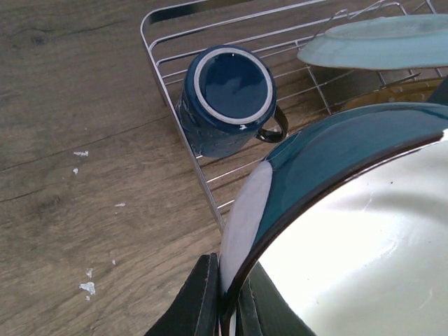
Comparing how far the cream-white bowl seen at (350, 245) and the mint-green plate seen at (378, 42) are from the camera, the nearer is the cream-white bowl.
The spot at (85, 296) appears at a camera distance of 10.7 inches.
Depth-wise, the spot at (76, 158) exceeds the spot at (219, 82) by 2.6 inches.
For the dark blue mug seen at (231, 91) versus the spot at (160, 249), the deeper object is the spot at (160, 249).
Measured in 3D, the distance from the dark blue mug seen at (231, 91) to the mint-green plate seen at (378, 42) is 6.0 inches.
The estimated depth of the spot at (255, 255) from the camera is 2.8 inches.
